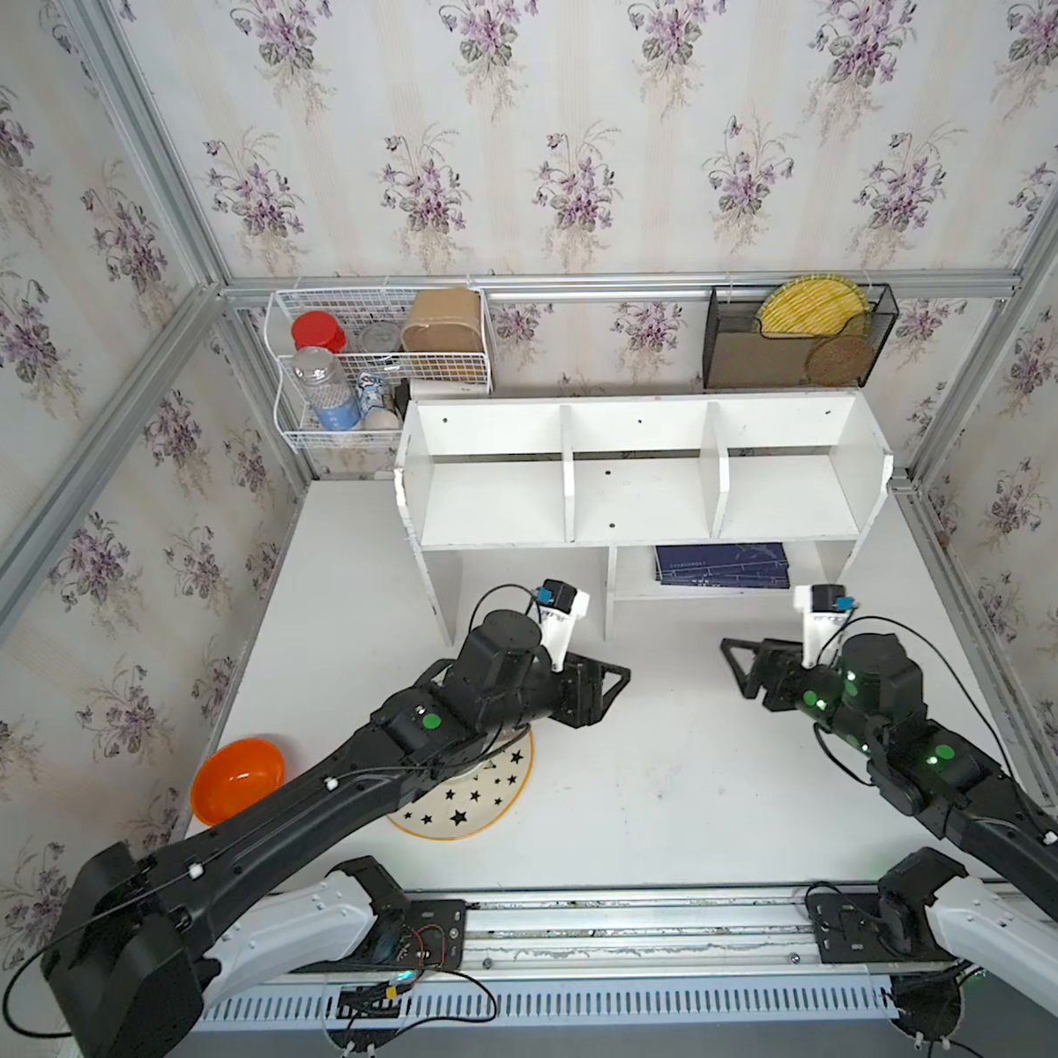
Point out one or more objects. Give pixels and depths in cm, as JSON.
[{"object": "round brown coaster", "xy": [840, 360], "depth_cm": 98.9}, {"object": "black mesh basket", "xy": [740, 356], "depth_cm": 97.4}]
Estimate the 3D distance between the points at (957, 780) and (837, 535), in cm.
34.1
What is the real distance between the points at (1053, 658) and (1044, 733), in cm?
11.5
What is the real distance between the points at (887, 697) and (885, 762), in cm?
6.0
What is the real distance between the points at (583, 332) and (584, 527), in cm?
40.3
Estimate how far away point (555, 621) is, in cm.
68.4
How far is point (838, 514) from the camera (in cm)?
84.5
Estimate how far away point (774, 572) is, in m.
0.916
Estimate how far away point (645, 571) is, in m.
0.938
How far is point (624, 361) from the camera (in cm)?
110.4
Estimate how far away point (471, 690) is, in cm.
57.3
